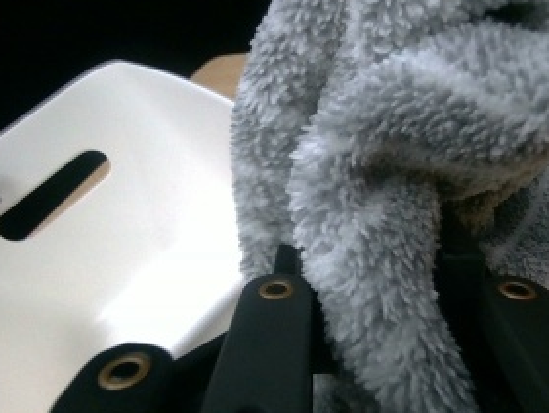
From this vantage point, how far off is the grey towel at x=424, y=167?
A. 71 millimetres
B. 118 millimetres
A
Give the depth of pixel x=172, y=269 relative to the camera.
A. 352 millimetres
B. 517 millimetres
A
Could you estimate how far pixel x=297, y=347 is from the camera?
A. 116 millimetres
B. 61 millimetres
B
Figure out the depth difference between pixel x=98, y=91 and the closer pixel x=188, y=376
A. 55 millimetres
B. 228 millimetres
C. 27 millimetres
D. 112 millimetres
B
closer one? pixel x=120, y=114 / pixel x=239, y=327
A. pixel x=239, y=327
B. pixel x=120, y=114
A
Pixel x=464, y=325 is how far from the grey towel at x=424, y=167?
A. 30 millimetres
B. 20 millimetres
A
